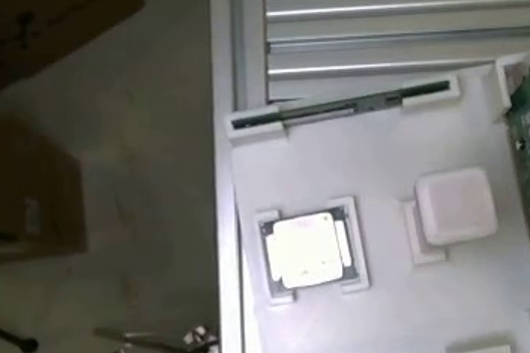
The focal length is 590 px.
**Question:** Judging by the image, how wide do you think the square silver processor chip is? Roughly is fine.
**Answer:** Close to 52 millimeters.

